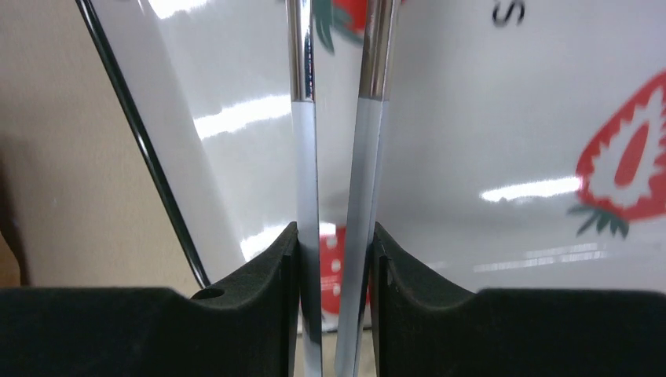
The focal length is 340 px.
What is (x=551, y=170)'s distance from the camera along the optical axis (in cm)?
14.0

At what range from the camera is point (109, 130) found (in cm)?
17.2

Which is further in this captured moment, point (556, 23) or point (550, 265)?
point (550, 265)

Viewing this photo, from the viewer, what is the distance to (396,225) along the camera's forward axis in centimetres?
16.0

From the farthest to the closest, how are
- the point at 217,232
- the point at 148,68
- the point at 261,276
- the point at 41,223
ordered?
the point at 41,223 > the point at 217,232 > the point at 148,68 > the point at 261,276

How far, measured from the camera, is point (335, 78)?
14.2 centimetres

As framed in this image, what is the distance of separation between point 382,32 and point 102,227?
0.19 metres

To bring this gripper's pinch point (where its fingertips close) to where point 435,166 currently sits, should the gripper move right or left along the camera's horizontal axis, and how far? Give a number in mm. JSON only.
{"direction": "right", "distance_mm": 43}

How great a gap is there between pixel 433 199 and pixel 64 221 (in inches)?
8.35

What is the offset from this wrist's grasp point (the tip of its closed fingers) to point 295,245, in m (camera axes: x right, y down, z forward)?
(-0.013, 0.002, -0.035)

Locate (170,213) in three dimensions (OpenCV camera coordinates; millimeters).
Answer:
(-89, 11, 178)

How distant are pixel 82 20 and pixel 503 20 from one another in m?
0.18

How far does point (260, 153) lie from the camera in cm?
15.9

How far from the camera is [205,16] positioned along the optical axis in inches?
5.57

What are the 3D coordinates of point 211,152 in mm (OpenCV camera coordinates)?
(-61, -19, 163)

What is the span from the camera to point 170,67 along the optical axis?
0.496ft

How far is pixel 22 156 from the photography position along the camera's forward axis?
0.614 feet

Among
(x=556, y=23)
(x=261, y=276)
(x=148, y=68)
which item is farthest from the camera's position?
(x=148, y=68)

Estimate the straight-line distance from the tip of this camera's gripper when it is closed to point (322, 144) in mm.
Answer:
38

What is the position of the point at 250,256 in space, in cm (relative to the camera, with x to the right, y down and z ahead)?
(-4.7, 3.4, 17.9)

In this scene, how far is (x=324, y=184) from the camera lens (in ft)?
0.52

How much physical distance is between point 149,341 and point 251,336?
0.073ft

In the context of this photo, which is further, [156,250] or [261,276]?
[156,250]

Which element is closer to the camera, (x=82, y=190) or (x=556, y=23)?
(x=556, y=23)

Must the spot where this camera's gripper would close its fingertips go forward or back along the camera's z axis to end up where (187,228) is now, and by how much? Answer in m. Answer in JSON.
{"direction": "forward", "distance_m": 0.033}

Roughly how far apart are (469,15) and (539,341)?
0.13m

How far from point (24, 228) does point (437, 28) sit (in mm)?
259
